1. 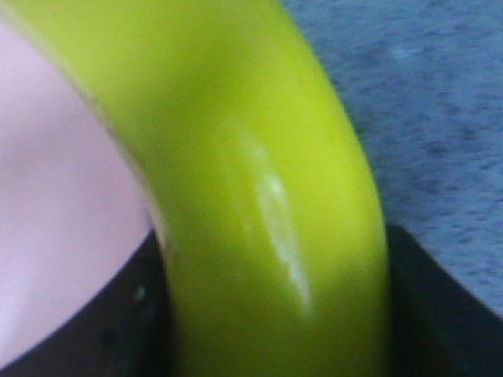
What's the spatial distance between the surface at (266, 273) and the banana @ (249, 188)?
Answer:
I'd say 1.2 cm.
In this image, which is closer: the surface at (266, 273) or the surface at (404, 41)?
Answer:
The surface at (266, 273) is nearer the lens.
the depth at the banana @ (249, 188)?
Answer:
Around 8.9 cm.
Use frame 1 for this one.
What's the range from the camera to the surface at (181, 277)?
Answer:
It's roughly 9.5 cm from the lens.
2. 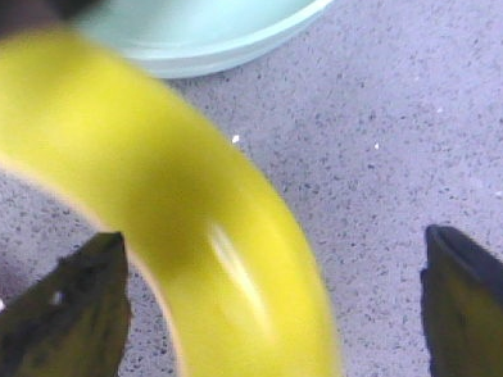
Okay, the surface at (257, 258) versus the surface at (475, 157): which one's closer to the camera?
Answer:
The surface at (257, 258) is nearer the lens.
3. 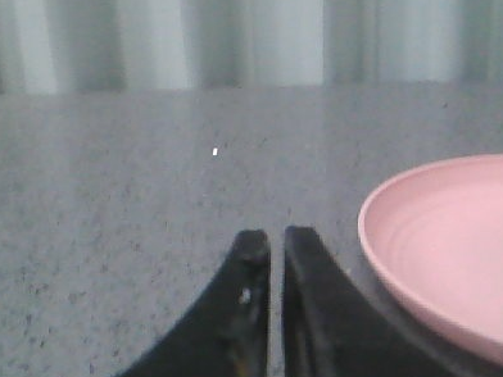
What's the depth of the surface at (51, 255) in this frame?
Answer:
Roughly 35.7 cm.
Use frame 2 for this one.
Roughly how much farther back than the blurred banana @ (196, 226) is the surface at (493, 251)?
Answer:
16.2 cm more distance.
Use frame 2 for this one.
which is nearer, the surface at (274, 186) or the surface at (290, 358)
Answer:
The surface at (290, 358) is nearer.
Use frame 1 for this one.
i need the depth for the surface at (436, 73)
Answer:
That's 19.4 cm.
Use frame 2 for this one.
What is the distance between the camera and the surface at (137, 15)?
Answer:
Roughly 29.3 cm from the viewpoint.
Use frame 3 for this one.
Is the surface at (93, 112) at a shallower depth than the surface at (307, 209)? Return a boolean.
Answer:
false
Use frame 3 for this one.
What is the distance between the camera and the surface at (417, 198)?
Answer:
I'd estimate 36.5 cm.
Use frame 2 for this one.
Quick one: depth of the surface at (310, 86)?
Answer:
That's 31.4 cm.
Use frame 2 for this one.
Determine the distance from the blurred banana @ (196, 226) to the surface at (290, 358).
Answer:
That's roughly 3.5 cm.
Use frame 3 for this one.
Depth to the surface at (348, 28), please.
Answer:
About 66.7 cm from the camera.
